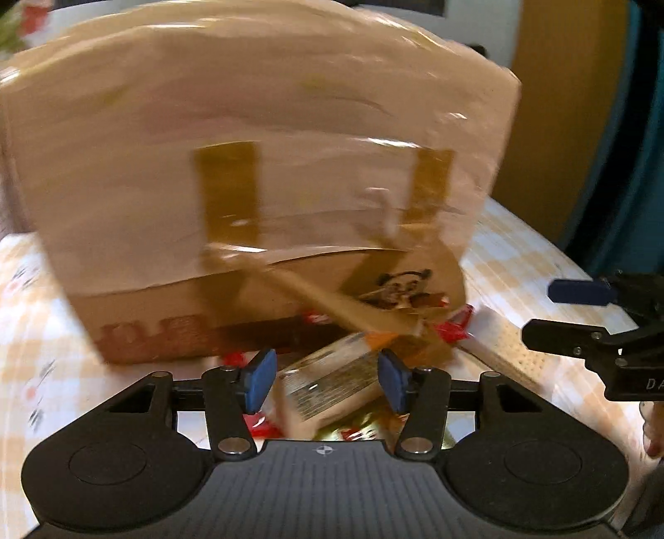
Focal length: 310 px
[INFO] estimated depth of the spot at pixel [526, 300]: 32 cm
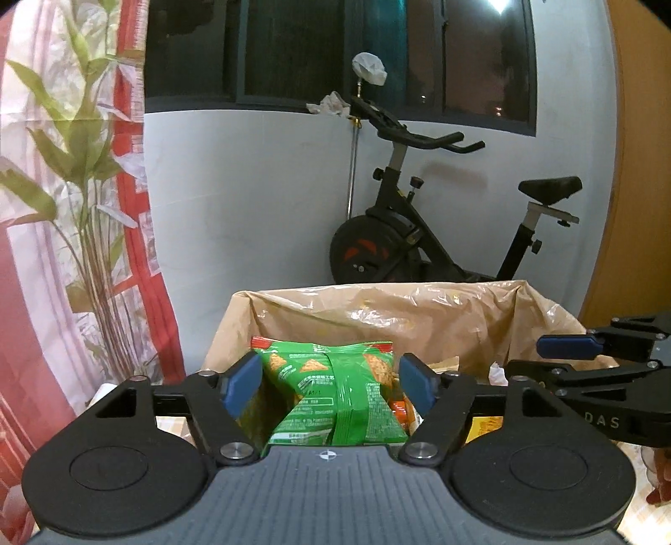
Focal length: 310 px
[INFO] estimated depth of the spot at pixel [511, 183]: 108 cm
